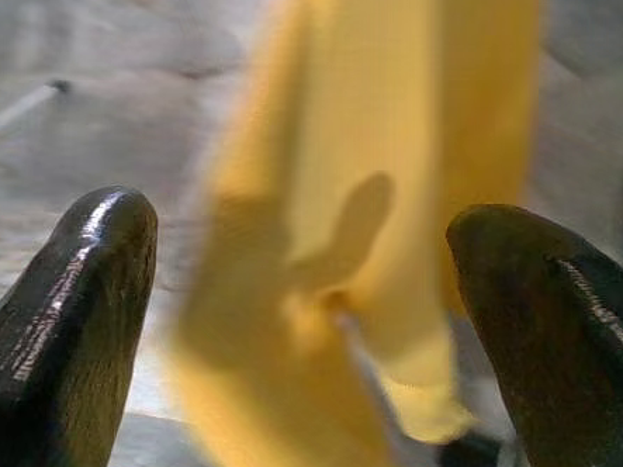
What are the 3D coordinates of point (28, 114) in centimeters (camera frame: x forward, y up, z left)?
(100.2, 21.8, 51.9)

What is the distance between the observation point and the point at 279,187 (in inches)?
4.62

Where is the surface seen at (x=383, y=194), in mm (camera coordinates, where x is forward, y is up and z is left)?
(143, 10, -18)

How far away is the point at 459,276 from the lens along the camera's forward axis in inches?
4.24

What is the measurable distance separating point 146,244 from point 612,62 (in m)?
1.009

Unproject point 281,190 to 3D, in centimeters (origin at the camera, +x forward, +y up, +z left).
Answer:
(11.8, 0.9, 0.6)

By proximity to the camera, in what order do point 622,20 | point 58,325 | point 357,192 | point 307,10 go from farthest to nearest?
point 622,20, point 357,192, point 307,10, point 58,325

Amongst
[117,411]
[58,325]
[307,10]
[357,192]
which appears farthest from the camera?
[357,192]

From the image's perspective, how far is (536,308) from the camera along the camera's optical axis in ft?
0.252

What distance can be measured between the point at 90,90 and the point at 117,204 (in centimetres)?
104.8

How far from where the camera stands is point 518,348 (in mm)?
83

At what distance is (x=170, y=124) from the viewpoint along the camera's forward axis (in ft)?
3.171

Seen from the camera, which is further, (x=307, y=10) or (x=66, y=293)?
(x=307, y=10)

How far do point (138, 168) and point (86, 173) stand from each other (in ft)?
0.320

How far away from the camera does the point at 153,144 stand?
958 mm

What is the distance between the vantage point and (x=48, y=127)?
1.013 meters

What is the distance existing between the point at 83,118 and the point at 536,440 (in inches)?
41.50

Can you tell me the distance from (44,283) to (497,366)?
0.066 metres

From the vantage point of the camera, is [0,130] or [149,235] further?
[0,130]

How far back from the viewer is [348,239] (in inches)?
5.60

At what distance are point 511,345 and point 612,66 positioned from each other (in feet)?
3.253

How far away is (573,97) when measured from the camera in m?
0.916

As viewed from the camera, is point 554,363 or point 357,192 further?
point 357,192
